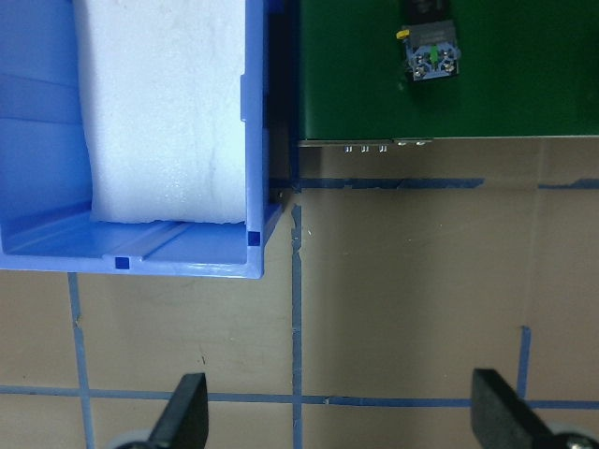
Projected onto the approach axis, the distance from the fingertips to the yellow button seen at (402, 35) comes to 18.8 centimeters.
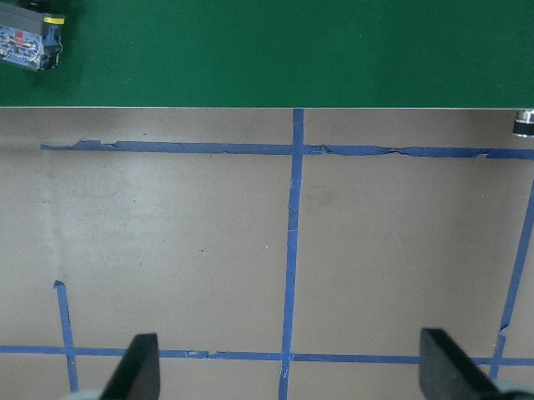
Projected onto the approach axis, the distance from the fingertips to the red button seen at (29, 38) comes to 15.8 centimeters.
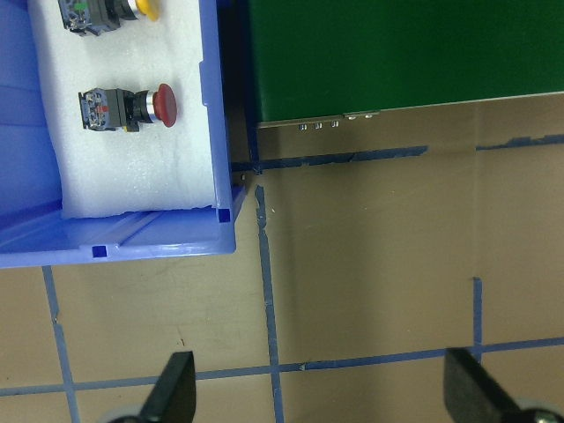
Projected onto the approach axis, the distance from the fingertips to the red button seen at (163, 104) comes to 21.7 centimeters.
